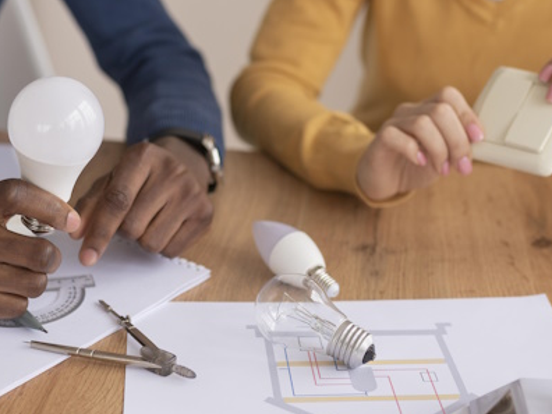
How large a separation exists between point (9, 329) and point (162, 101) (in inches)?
19.0

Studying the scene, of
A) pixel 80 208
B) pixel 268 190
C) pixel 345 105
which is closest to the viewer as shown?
pixel 80 208

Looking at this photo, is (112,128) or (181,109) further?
(112,128)

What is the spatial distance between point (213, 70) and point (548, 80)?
2085 millimetres

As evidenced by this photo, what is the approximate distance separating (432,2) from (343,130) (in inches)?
14.4

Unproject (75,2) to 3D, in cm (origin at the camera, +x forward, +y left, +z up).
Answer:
(153, 31, 32)

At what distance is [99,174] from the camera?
3.54 ft

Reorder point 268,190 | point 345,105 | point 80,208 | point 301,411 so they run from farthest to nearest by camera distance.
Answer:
point 345,105, point 268,190, point 80,208, point 301,411

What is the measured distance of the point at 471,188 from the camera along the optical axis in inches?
49.1

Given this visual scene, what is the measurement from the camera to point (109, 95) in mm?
3233

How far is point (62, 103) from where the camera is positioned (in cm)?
80

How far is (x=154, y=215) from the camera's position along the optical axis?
1021mm

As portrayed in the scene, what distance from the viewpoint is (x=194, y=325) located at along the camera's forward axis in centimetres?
91

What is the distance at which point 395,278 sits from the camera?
102 centimetres

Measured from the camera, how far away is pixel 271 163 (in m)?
1.32

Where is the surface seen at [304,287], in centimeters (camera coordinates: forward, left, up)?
(92, -3, -7)

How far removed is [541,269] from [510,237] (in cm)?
8

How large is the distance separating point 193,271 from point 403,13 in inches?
27.9

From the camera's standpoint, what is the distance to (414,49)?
5.12ft

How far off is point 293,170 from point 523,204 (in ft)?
0.92

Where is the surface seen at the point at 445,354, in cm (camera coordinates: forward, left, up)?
(88, -15, -13)

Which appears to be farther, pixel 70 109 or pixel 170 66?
pixel 170 66
